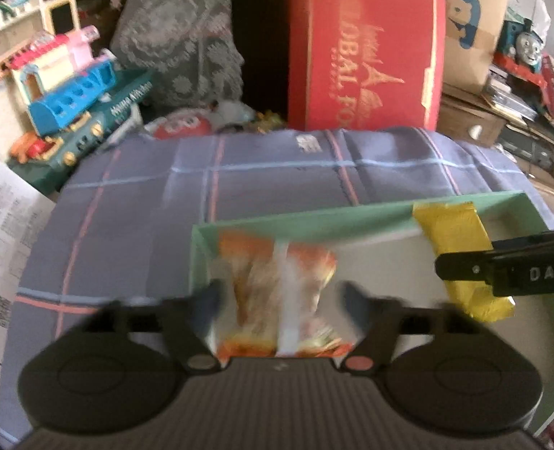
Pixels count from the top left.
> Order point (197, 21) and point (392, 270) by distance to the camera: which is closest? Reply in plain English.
When point (197, 21) and point (392, 270) are compared by distance to the camera, the closer is point (392, 270).
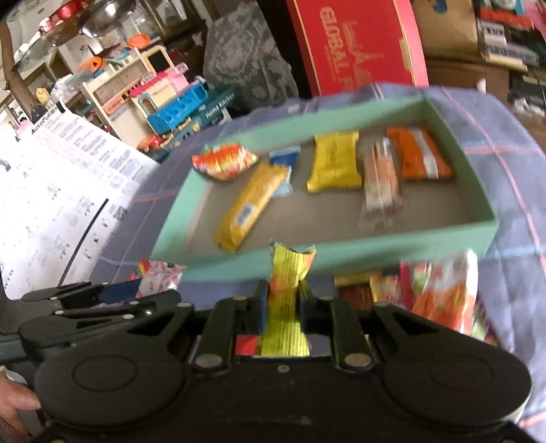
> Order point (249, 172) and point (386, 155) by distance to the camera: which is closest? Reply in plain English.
When point (249, 172) and point (386, 155) are compared by distance to the camera, the closer is point (386, 155).
